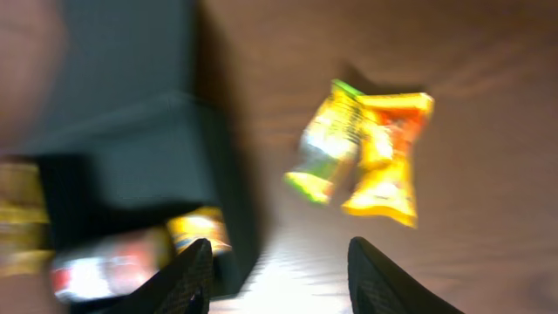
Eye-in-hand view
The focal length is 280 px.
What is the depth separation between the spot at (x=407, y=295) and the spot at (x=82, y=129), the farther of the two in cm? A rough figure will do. 20
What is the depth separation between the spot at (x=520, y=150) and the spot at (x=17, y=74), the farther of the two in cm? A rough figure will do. 11
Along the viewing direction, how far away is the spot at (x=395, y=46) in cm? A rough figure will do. 28
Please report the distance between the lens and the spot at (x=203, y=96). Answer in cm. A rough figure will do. 32
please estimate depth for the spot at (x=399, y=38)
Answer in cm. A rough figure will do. 28
